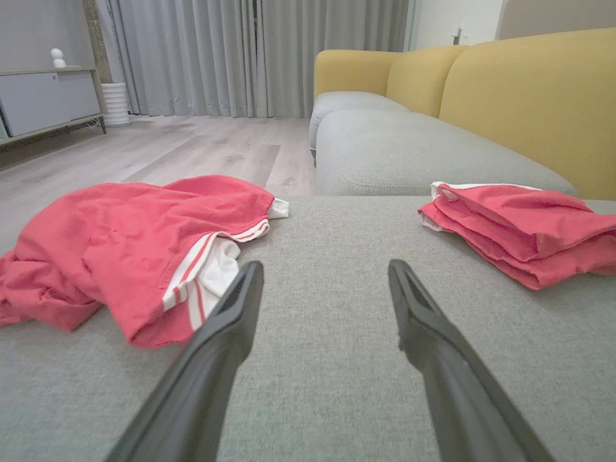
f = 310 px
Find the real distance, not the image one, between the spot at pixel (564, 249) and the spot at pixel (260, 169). About 172.8 centimetres.
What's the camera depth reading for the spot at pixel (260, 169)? The camera is 185.5 centimetres from the spot at pixel (260, 169).
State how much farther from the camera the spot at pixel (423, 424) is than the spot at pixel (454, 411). Looks like 10.3 centimetres.
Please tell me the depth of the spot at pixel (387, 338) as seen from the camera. It's 20.9 centimetres away.
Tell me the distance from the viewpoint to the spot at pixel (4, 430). The camera is 16.2 centimetres from the spot at pixel (4, 430).
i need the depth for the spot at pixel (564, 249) The camera is 23.8 centimetres from the spot at pixel (564, 249).
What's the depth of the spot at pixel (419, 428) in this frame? It's roughly 16.0 centimetres from the lens.
